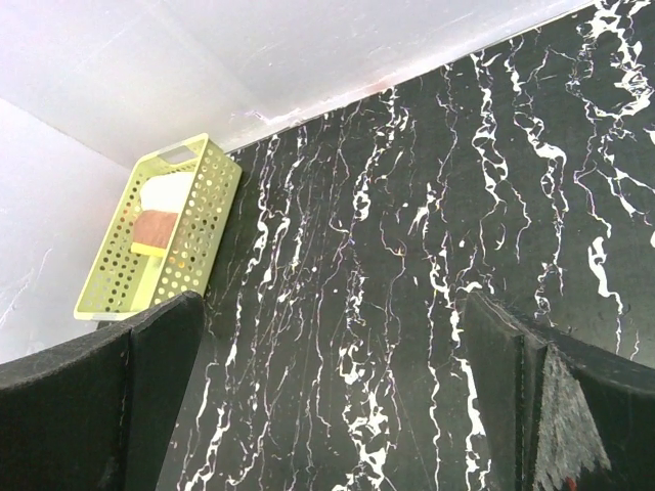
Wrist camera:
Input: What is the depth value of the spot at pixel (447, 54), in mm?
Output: 556
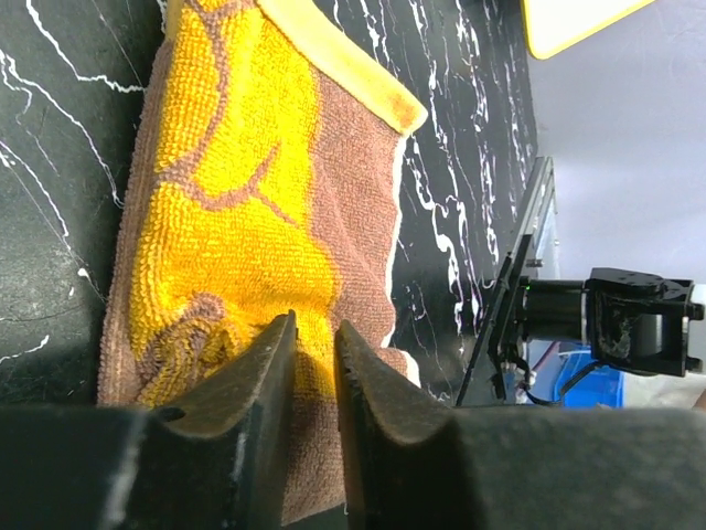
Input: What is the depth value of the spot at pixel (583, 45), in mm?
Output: 592
